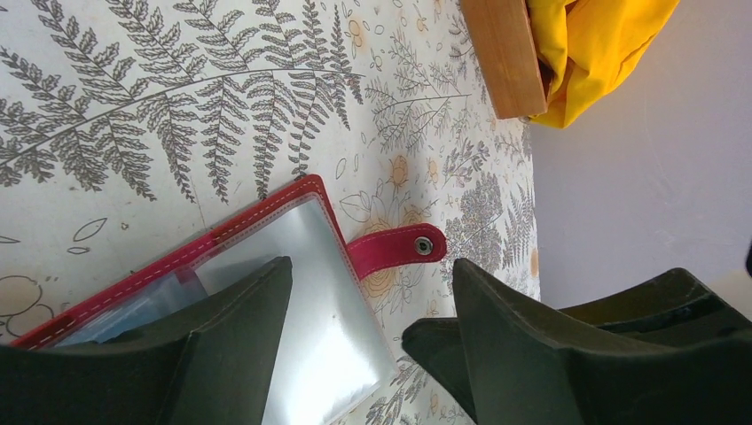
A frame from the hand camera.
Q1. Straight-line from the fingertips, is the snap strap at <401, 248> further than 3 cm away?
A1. yes

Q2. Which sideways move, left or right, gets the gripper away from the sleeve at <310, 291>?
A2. right

